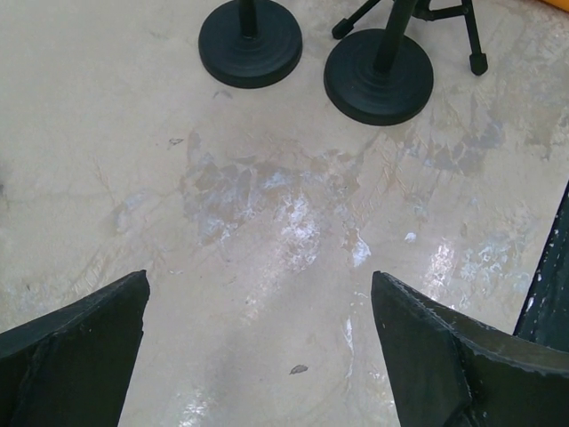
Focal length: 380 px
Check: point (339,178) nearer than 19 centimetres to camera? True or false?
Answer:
False.
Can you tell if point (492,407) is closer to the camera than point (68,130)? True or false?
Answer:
True.
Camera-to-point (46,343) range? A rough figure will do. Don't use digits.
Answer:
Eight centimetres.
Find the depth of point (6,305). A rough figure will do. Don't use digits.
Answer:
Thirty-two centimetres.
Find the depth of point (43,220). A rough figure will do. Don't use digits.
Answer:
Thirty-five centimetres.
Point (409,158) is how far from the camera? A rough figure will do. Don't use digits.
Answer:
Thirty-seven centimetres.
